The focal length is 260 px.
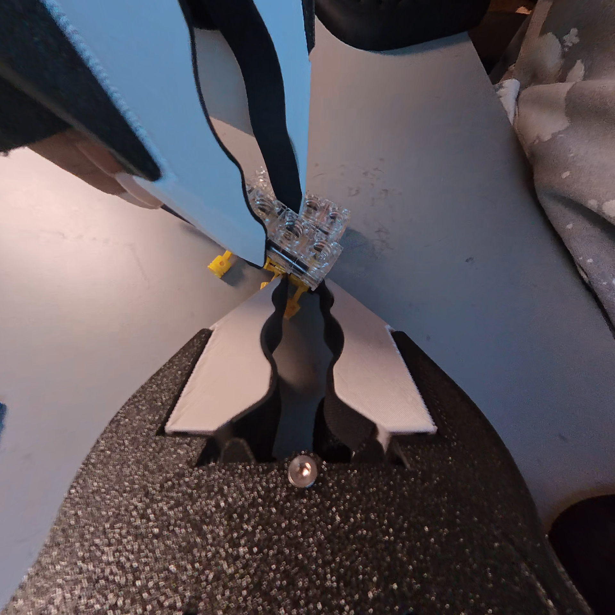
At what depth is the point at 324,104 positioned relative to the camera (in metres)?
0.205

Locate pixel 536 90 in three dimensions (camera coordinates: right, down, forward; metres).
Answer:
(0.186, -0.176, 0.209)

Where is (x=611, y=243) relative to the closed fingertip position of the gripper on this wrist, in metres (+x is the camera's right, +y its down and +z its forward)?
(0.201, -0.028, 0.018)

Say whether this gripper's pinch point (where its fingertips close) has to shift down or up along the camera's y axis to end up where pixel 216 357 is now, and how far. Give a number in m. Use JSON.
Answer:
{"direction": "down", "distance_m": 0.031}

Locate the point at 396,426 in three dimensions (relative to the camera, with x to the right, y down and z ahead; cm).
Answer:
(2.2, 3.0, 6.4)

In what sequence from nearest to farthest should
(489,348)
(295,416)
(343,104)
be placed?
(295,416) → (489,348) → (343,104)

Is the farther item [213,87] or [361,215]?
[361,215]

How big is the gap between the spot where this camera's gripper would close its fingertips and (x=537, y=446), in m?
0.167

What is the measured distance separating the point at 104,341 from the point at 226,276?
72mm

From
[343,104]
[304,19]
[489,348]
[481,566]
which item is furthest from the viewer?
[343,104]

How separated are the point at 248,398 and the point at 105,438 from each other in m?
0.034

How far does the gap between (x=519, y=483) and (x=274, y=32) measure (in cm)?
13.0

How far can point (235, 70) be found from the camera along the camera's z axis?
0.090 metres

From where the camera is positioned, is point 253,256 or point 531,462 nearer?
point 253,256

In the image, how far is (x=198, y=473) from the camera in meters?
0.052

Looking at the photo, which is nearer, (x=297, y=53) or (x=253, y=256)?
(x=297, y=53)

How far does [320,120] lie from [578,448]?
280 millimetres

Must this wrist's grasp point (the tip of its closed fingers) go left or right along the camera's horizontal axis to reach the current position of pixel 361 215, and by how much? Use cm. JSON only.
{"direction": "right", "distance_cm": 3.8}

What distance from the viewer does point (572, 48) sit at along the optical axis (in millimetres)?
190

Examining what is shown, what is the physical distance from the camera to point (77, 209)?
0.154 m

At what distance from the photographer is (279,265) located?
137 millimetres

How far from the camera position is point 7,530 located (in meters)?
0.110

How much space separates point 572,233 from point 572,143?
6.1 centimetres

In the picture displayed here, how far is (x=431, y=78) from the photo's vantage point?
231mm

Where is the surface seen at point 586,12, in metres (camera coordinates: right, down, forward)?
(0.192, -0.203, 0.178)

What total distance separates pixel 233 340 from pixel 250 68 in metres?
0.090

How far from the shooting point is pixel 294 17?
0.078 meters
